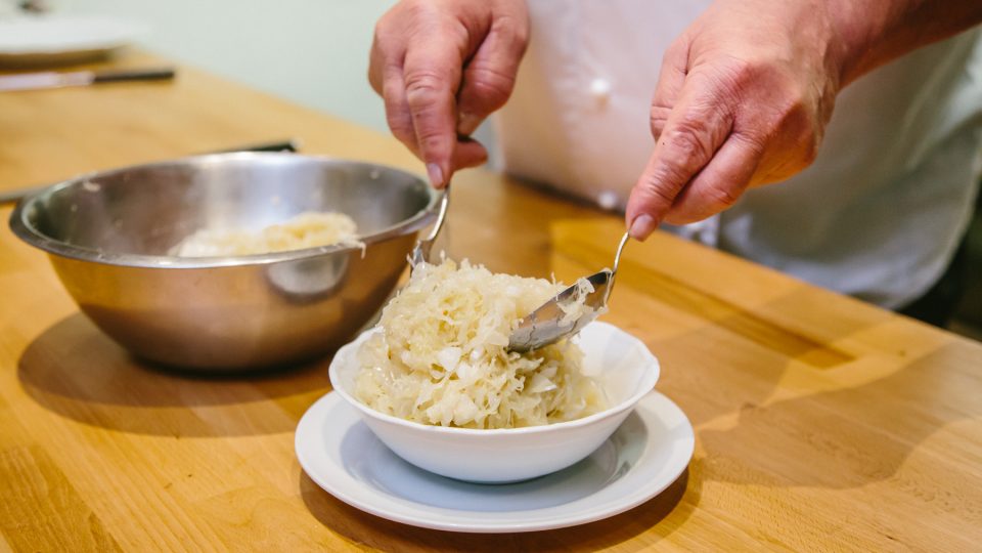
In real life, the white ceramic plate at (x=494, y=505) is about 0.18 metres long.
